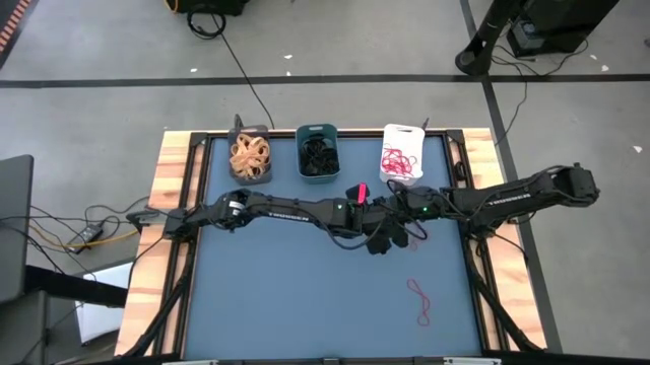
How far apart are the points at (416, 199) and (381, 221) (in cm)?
15.1
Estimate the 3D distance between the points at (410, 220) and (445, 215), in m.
0.109
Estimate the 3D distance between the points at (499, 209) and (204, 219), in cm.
77.5
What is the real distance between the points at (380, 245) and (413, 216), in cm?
12.7
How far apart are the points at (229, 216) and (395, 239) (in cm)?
43.4
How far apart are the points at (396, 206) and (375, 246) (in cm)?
12.0
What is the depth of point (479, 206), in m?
0.790
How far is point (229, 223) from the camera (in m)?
0.733
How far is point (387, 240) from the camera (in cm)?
84.2
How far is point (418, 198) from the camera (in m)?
0.800
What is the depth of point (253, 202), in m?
0.707
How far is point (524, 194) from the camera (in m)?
0.725
